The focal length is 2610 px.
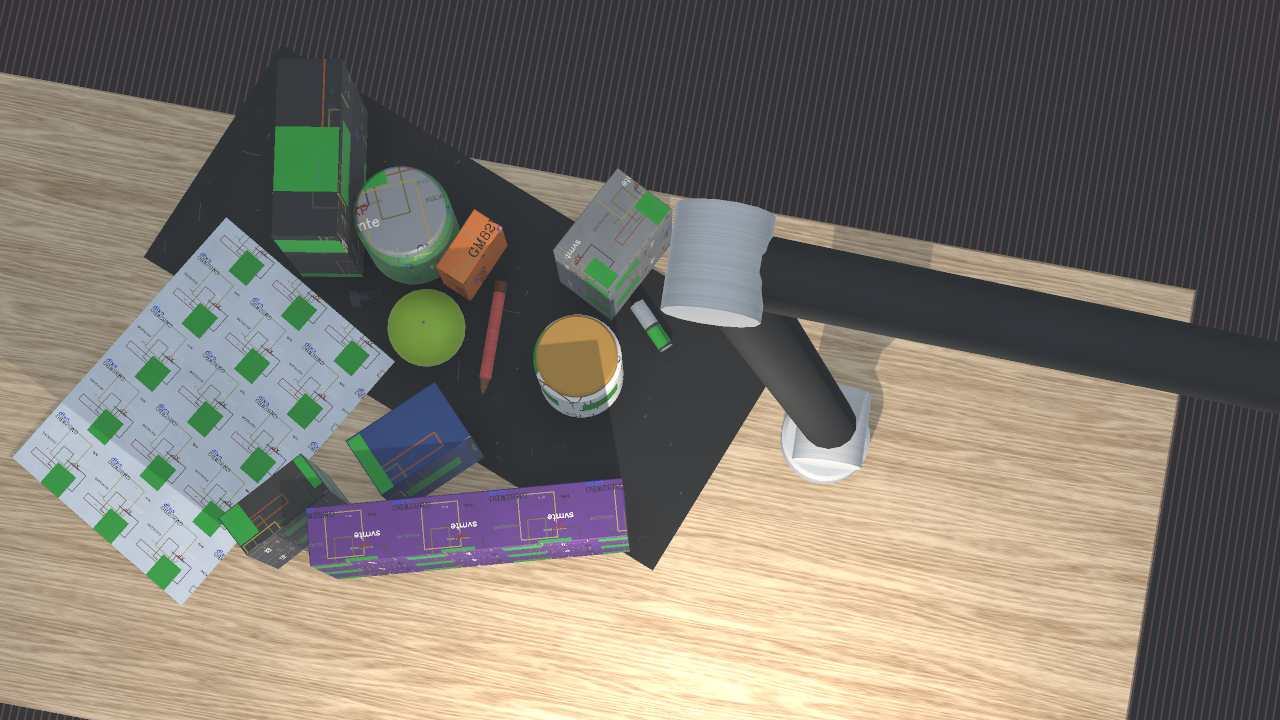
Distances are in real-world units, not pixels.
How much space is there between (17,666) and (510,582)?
17.99 inches

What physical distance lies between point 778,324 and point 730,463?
68.6 cm

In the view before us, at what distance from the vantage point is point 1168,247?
3237 mm

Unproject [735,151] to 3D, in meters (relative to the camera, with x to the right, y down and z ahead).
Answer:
(0.119, -0.260, 3.258)

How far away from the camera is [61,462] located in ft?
7.906

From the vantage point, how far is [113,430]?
2414 mm

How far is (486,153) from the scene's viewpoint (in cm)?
326.0

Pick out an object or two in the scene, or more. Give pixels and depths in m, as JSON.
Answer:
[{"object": "jar", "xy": [405, 223], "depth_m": 2.297}]

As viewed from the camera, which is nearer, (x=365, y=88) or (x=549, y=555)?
(x=549, y=555)

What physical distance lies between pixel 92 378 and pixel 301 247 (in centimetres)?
27.6

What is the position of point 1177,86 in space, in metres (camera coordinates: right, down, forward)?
(0.673, -0.342, 3.266)

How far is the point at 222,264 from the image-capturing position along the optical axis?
2435 millimetres

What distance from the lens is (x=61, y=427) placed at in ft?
7.921

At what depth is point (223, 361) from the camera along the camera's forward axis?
2422 millimetres

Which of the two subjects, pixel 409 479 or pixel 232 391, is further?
pixel 232 391

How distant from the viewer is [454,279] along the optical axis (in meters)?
2.344

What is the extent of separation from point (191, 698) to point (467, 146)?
107.0 centimetres

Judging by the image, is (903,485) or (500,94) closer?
(903,485)
